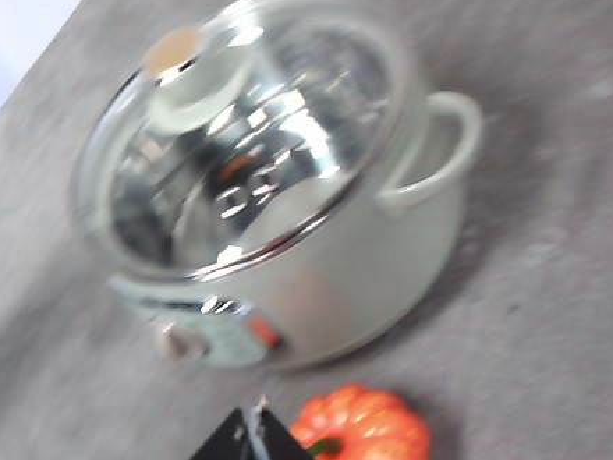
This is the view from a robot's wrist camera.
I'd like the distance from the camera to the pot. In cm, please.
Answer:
about 50.5 cm
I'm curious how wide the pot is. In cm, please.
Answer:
about 21.3 cm
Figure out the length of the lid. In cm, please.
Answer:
about 22.2 cm
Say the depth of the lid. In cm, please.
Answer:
about 48.4 cm
